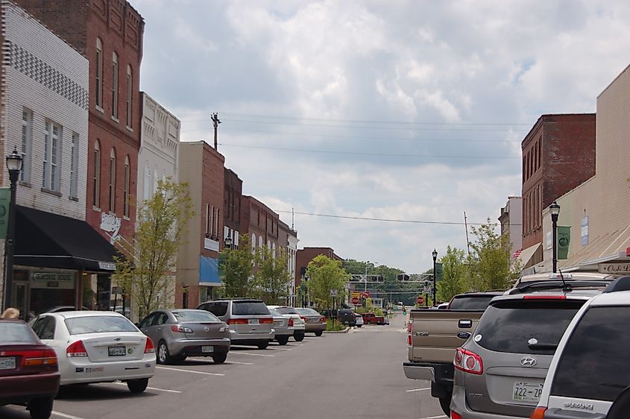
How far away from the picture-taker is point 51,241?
24844 mm

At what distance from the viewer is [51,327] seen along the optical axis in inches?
621

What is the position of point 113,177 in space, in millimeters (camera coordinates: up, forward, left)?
(1237, 34312, 7861)

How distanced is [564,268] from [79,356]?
27902mm

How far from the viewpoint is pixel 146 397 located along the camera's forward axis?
15984 mm

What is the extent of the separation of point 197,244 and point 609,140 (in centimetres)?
2422

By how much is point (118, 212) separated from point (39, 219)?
9193 millimetres

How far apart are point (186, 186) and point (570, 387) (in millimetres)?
27477

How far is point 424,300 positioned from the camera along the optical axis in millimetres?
76688

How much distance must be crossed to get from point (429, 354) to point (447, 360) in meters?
0.30

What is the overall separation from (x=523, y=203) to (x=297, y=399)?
161 feet

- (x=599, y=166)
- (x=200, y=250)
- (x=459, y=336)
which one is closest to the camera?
(x=459, y=336)

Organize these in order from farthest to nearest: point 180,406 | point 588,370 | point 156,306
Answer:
point 156,306 > point 180,406 > point 588,370

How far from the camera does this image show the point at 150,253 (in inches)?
1157

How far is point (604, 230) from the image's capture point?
35.1 m

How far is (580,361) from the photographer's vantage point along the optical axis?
16.7 ft

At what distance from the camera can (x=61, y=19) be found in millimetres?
30688

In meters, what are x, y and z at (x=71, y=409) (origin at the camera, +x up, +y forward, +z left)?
(-3.23, 14.16, 3.92)

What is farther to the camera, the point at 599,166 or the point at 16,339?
the point at 599,166

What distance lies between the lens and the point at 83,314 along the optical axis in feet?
53.1

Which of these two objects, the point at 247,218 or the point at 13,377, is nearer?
the point at 13,377

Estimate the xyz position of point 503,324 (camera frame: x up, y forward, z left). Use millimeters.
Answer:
(-1161, 8859, -1902)

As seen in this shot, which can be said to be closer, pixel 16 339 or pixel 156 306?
pixel 16 339
